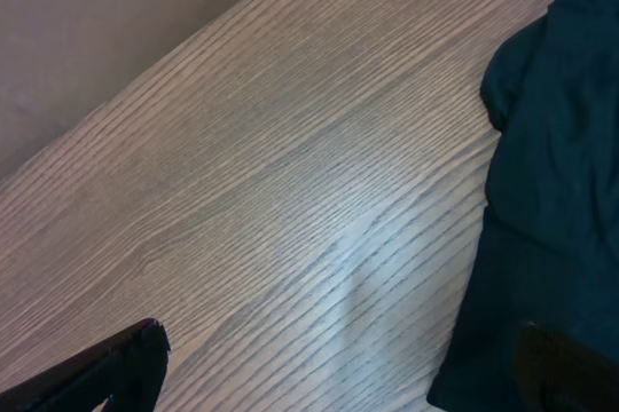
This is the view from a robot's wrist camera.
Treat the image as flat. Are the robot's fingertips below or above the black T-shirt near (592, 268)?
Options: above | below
below
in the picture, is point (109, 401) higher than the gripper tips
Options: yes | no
no
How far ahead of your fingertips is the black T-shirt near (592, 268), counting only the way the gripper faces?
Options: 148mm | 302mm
148mm
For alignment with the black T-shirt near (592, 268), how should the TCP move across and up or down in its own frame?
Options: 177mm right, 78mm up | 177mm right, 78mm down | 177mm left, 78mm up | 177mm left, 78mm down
177mm right, 78mm down
